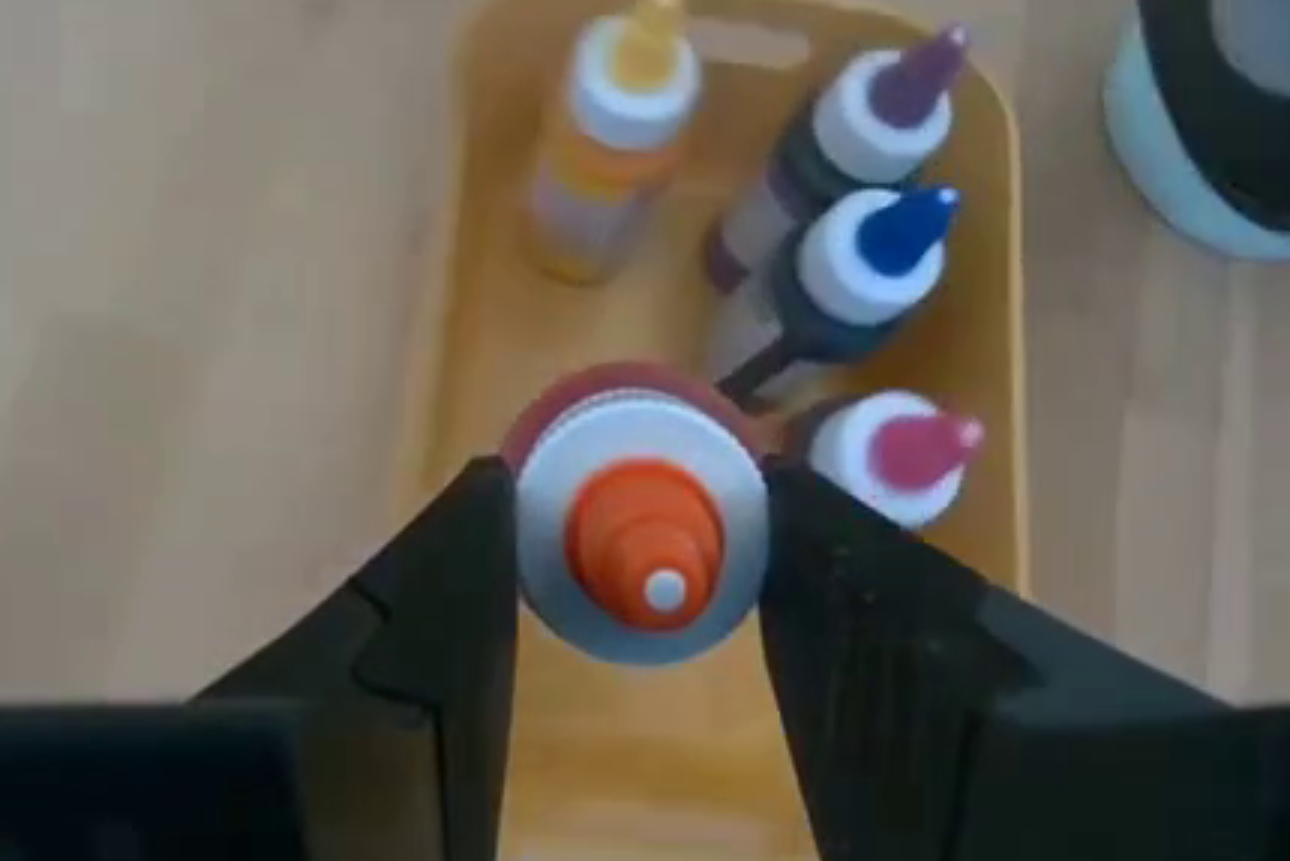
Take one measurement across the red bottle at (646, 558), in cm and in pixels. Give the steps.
Physical span ≈ 3.2 cm
Edge pixels: (619, 365), (662, 665)
Apparent span = √((662 - 619)² + (665 - 365)²) = 303 px
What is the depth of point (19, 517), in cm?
27.0
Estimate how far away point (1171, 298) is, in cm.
33.5
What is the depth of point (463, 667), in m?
0.069
